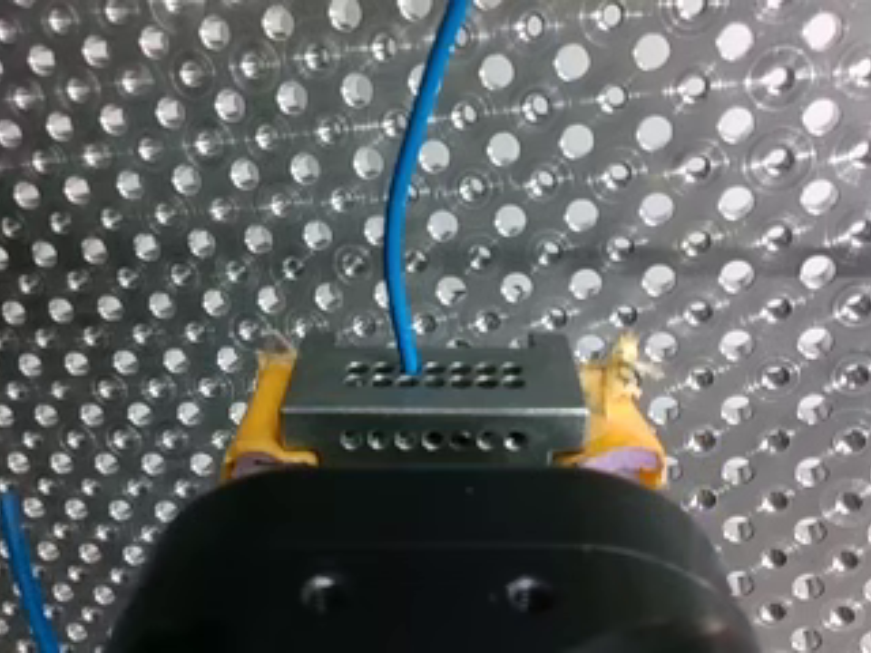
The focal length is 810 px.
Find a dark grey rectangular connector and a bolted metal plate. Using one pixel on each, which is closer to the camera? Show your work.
Dark grey rectangular connector: at (491, 406), depth ≈ 11.6 cm
Bolted metal plate: at (714, 167), depth ≈ 21.4 cm
Comparison: 11.6 < 21.4
Closer: dark grey rectangular connector
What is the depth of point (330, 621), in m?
0.070
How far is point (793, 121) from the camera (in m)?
0.206
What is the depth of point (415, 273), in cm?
24.6
